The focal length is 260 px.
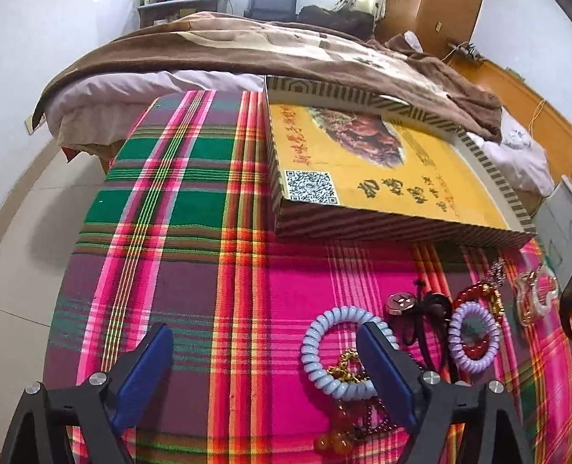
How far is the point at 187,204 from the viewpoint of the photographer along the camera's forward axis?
17.4 centimetres

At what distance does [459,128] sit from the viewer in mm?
334

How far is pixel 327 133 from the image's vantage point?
0.861 ft

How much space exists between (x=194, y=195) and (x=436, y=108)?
0.882 metres

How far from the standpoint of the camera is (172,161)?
0.202 metres

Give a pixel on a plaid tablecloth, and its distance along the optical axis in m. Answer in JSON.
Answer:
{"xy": [193, 229], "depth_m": 0.162}

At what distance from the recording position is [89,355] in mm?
97

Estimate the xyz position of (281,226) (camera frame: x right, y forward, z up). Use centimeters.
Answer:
(-0.3, 15.9, 0.3)

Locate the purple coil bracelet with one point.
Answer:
(473,337)

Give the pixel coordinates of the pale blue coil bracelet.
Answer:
[337, 349]

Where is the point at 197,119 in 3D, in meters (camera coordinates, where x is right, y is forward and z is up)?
(-0.094, 0.252, 0.127)

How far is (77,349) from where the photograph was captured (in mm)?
96

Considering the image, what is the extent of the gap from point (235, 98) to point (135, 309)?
280 millimetres

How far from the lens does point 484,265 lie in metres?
0.195

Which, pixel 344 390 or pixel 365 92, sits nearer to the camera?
pixel 344 390

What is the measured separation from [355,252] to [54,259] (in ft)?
3.076

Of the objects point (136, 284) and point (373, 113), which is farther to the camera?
point (373, 113)

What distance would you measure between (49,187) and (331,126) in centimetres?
122.5

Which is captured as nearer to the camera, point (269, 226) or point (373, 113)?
point (269, 226)

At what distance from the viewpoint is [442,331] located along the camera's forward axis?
0.471 ft
